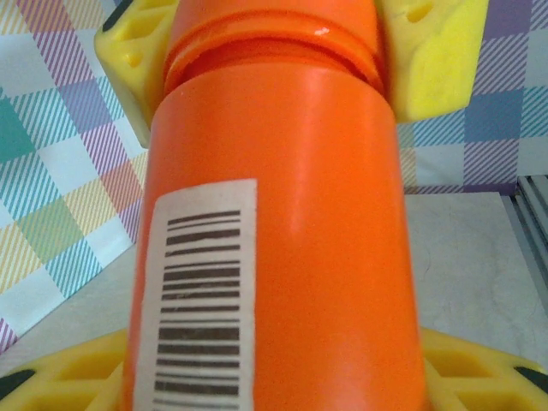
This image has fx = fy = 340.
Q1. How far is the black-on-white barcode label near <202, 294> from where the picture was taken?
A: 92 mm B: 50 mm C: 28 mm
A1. B

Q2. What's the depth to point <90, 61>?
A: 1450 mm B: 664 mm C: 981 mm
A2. B

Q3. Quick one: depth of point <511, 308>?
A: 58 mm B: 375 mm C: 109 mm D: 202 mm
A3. B

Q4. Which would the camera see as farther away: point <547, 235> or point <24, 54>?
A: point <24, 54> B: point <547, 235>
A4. A

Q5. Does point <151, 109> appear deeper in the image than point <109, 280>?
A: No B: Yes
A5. A

